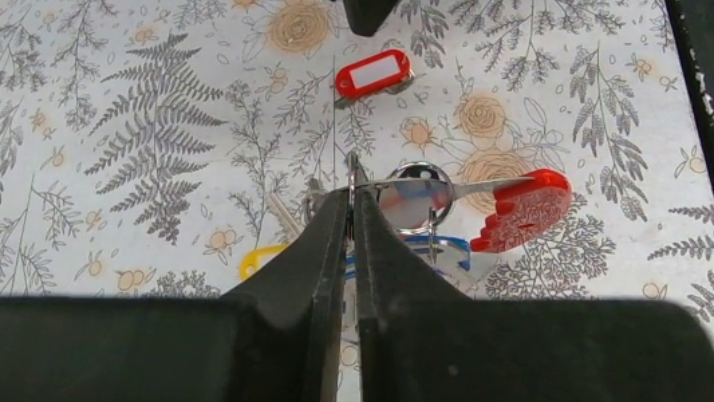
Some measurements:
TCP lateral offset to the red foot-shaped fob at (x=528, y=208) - right 2.4 in
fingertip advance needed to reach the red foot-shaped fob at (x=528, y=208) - 0.6 in
